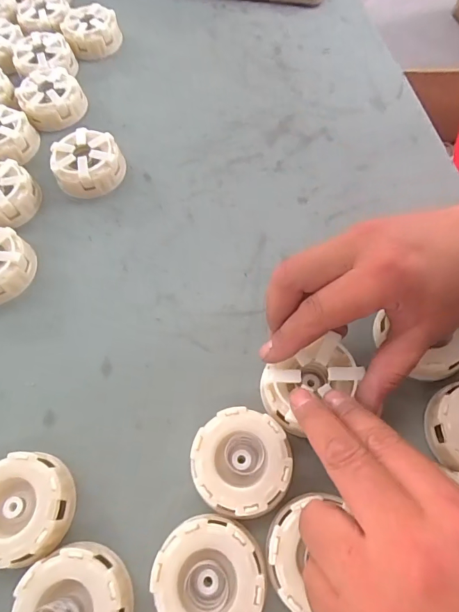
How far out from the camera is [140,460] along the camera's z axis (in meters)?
0.266

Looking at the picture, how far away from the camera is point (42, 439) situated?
271 mm

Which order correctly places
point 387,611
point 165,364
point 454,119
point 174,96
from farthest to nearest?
point 454,119, point 174,96, point 165,364, point 387,611

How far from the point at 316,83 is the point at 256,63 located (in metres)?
0.068

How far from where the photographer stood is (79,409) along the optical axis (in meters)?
0.281

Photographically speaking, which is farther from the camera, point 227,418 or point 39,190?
point 39,190

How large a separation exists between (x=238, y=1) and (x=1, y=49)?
265 millimetres

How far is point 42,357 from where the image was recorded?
0.300m

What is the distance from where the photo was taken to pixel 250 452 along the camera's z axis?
248mm

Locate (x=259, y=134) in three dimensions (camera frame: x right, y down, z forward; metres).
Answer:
(0.029, -0.167, 0.391)

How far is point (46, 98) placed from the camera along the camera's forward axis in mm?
379

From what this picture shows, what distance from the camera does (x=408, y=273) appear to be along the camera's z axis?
0.200 m

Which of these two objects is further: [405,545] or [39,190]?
[39,190]

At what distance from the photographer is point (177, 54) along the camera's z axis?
1.443 ft

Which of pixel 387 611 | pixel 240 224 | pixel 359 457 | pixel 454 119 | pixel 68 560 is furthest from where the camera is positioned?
pixel 454 119

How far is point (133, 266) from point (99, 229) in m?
0.049

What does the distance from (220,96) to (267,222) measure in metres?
0.164

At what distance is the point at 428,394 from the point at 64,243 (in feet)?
0.999

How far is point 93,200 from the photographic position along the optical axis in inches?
13.91

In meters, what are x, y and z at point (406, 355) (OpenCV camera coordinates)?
(0.101, 0.028, 0.228)

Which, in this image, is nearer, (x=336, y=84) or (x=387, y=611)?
(x=387, y=611)

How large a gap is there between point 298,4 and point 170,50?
0.159 meters

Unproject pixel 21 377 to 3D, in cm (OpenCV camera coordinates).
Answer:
(-15.2, 5.2, 29.3)
